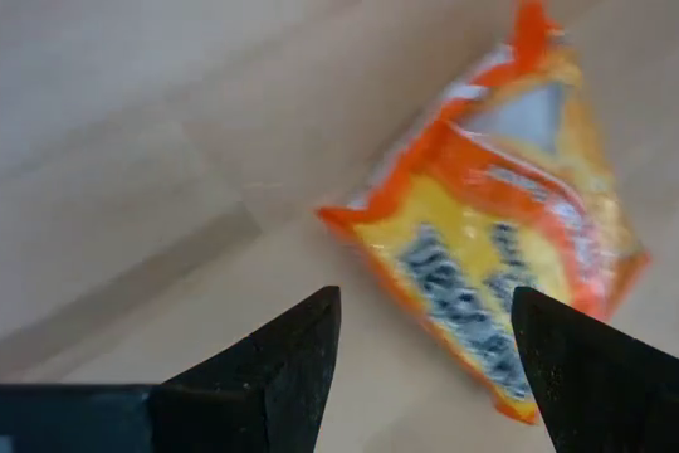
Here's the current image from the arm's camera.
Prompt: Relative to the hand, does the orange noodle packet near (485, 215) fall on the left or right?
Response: right

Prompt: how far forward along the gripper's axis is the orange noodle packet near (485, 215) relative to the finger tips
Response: It's 0.034m.

